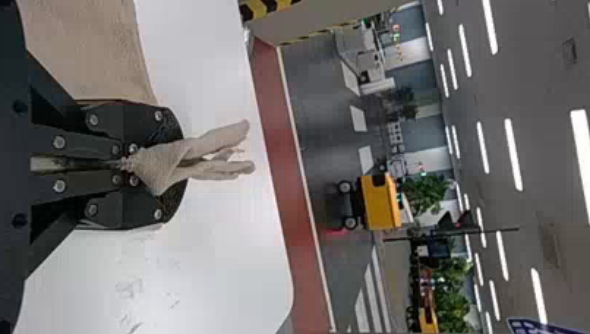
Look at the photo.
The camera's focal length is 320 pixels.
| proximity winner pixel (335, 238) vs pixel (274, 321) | pixel (274, 321) |
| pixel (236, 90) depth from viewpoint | 502 millimetres |
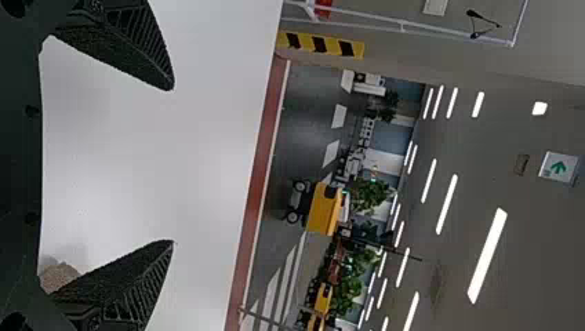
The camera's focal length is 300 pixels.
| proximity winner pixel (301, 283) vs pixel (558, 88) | pixel (558, 88) |
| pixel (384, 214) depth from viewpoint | 13784 millimetres |
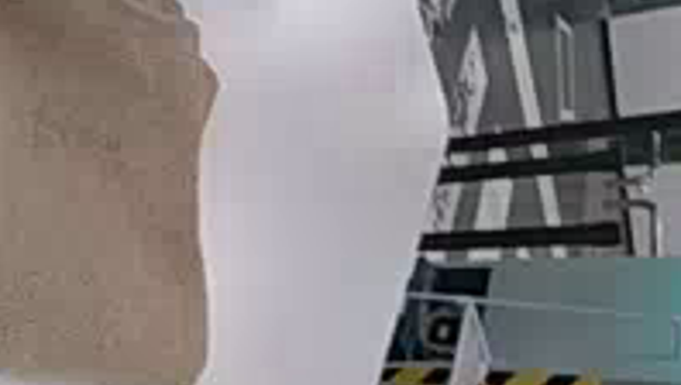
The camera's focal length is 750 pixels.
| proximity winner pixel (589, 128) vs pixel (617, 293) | pixel (589, 128) |
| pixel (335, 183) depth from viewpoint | 646 millimetres |
